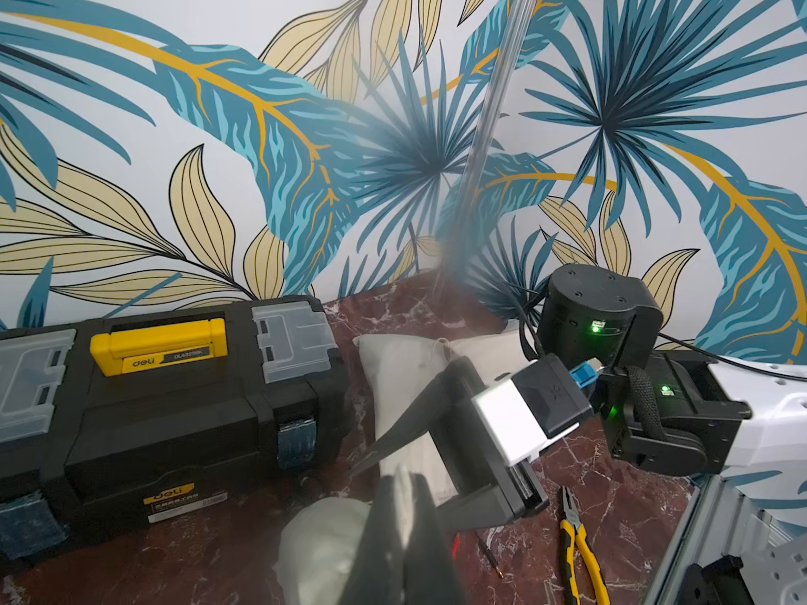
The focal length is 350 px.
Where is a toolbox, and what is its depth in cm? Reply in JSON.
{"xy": [91, 428], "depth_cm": 34.2}
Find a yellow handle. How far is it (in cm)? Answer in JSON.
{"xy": [585, 549], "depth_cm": 51.2}
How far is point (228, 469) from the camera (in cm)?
42.3
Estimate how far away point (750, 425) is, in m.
0.245
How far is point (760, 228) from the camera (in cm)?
54.8
